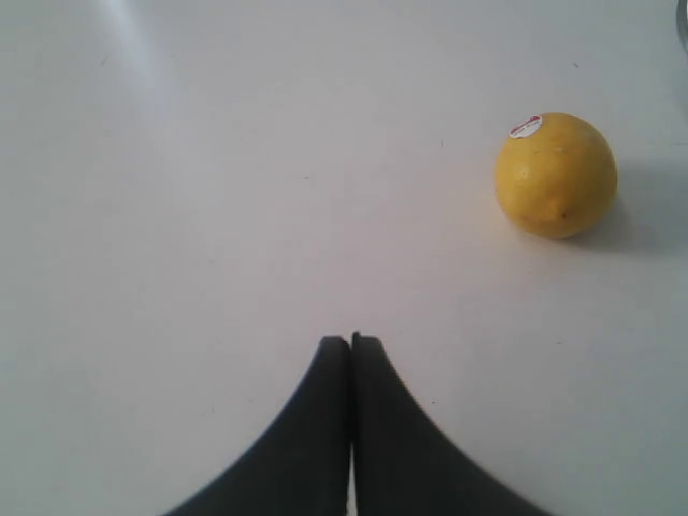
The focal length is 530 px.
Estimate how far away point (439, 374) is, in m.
0.23
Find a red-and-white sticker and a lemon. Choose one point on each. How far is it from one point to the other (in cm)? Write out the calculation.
Red-and-white sticker: pixel (529, 126), depth ≈ 25.4 cm
Lemon: pixel (555, 169), depth ≈ 23.5 cm
Gap across the image ≈ 2.3 cm
Depth gap = 25.4 - 23.5 = 1.9 cm
Straight-line distance = sqrt(gap across the image^2 + depth gap^2) = sqrt(2.3^2 + 1.9^2) = 3.0 cm
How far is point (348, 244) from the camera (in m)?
0.28
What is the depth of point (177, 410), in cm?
23.0
